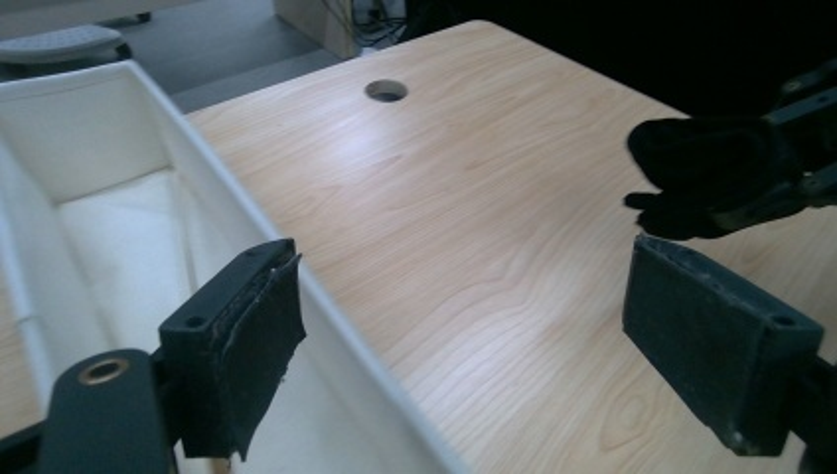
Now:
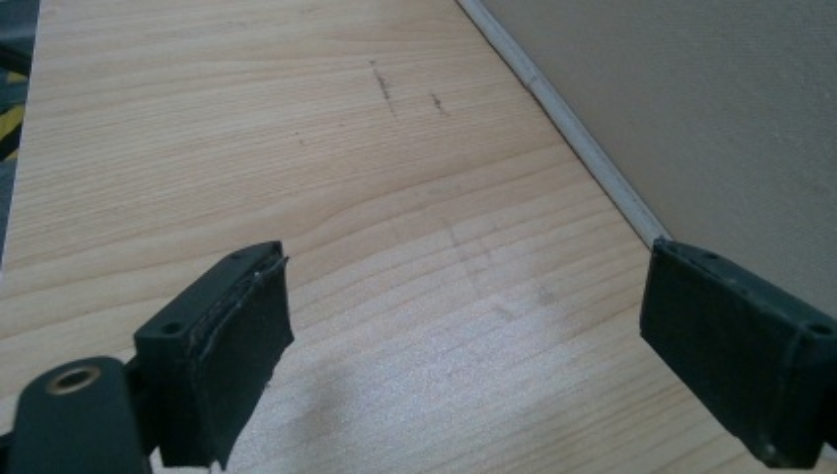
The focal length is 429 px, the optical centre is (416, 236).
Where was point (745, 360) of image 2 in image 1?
on the gripper
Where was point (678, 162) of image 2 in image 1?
out of view
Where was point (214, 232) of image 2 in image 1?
out of view
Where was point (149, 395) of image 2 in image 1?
on the gripper
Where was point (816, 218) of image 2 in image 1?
out of view
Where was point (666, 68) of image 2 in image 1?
out of view
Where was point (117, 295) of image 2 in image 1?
out of view
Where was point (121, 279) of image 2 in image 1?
out of view
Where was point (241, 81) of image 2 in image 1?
out of view
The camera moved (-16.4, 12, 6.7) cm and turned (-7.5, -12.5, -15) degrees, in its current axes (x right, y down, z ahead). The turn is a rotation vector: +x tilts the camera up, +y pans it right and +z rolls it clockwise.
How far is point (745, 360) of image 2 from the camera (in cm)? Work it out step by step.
In image 1: it moves with the camera, so can't triangulate
Estimated depth ≈ 7.0 cm
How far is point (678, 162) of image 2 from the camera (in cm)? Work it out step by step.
In image 1: out of view, so can't triangulate
Estimated depth ≈ 13.9 cm
